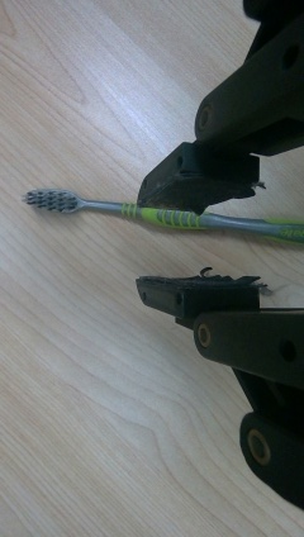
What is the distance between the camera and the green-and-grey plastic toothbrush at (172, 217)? 15.5cm
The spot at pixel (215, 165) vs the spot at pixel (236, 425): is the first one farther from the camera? no
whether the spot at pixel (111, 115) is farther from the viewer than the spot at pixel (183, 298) yes
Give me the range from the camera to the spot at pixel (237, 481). 17.0cm
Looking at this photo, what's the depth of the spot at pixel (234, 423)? 16.9cm
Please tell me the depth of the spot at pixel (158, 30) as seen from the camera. 16.3cm
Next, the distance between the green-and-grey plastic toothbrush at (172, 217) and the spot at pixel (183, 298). 8.7cm
